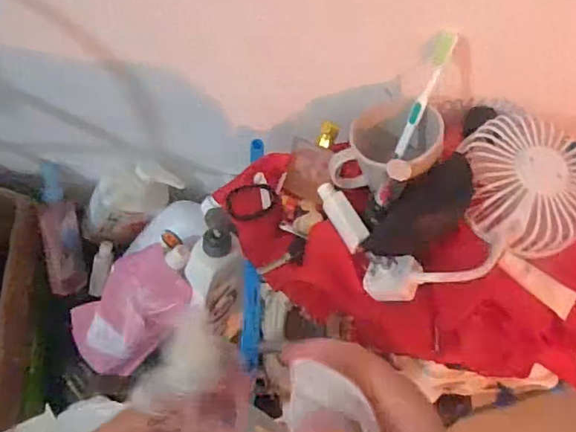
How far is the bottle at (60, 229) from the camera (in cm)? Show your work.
Endpoints: (47, 161), (70, 296)
Real size: about 19.7 cm
Size in pixels = sqrt((70 - 47)^2 + (296 - 161)^2) = 137 px
Focal length: about 550 px
Distance = focal length * real size / size in pixels = 550 * 19.7 / 137 = 79.1 cm
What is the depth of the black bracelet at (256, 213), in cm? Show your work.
Endpoints: (226, 202), (274, 202)
Real size: about 5.3 cm
Size in pixels = 274 - 226 = 48 px
Distance = focal length * real size / size in pixels = 550 * 5.3 / 48 = 60.7 cm
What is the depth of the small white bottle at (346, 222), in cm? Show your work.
Endpoints: (322, 184), (360, 243)
Real size: about 7.2 cm
Size in pixels = sqrt((360 - 322)^2 + (243 - 184)^2) = 70 px
Distance = focal length * real size / size in pixels = 550 * 7.2 / 70 = 56.6 cm
